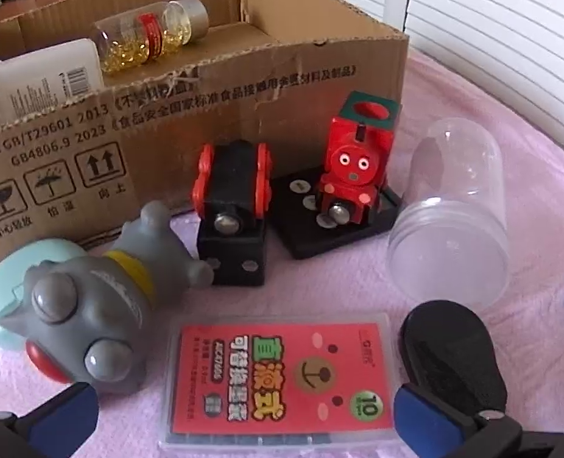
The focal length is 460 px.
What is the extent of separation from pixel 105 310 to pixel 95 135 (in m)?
0.08

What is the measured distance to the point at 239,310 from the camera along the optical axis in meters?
0.19

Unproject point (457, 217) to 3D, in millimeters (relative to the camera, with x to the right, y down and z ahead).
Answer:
(65, -5, 161)

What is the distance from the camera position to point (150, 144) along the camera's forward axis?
0.19 m

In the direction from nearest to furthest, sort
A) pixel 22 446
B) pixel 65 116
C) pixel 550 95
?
pixel 22 446, pixel 65 116, pixel 550 95

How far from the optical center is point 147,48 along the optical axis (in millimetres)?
319

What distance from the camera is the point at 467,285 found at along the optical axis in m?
0.17

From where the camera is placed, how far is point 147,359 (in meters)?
0.17

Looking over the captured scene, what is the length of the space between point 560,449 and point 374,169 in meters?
0.14

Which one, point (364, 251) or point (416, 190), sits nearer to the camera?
point (416, 190)

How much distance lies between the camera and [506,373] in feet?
0.56

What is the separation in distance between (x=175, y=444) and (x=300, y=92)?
16.1cm

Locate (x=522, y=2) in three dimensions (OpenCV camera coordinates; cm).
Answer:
(29.5, -28.2, 44.5)

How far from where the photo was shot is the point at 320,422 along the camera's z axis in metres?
0.15

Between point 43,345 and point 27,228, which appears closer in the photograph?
point 43,345

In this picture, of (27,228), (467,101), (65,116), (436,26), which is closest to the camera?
(65,116)

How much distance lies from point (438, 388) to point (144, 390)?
0.364 ft

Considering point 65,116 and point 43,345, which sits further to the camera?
point 65,116

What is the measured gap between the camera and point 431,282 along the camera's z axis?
0.580 feet

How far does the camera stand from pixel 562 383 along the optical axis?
0.17 meters

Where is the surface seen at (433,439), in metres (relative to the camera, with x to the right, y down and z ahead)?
(0.042, 0.055, 0.108)

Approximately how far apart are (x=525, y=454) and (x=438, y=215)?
10.0cm

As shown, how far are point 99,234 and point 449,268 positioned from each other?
0.526 feet
